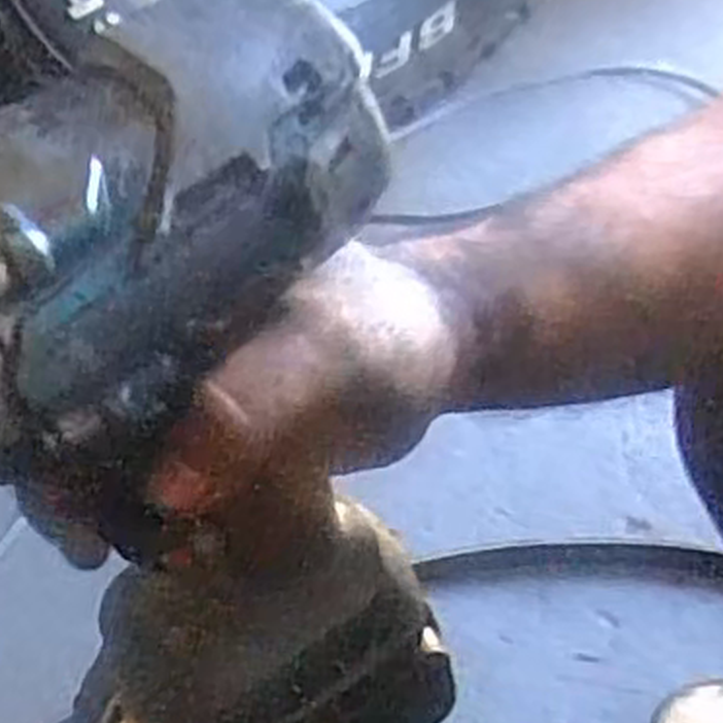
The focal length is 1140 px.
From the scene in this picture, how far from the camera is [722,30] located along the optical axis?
1540 millimetres

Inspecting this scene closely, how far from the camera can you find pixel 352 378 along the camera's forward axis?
0.263m

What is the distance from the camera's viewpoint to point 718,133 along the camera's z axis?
13.78 inches

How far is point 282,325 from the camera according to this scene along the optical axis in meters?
0.258

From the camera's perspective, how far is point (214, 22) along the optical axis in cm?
22.9

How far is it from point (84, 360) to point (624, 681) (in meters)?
0.622

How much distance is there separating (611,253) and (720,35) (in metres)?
1.348

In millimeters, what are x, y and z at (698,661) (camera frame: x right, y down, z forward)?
(227, 204, 776)

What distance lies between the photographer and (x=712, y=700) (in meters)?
0.733

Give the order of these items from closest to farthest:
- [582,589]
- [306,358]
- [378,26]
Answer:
[306,358]
[582,589]
[378,26]

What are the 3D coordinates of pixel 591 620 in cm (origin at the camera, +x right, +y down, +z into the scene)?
(15.8, 18.0, 79.0)

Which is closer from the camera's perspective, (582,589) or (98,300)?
(98,300)

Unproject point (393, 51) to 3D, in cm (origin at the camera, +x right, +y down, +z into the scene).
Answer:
(2.6, -27.6, 105.7)

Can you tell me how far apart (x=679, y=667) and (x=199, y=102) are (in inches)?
25.82

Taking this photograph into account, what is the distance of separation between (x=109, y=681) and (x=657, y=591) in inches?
21.52

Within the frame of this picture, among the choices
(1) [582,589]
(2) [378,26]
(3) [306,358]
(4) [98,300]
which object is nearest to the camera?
(4) [98,300]

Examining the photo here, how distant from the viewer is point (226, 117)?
22.1 cm

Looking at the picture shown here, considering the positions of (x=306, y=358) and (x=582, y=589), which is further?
(x=582, y=589)

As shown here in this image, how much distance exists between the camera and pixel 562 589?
804mm

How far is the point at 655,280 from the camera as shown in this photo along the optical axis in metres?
0.330

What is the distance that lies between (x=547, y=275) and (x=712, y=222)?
0.052m

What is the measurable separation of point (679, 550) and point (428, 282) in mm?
572
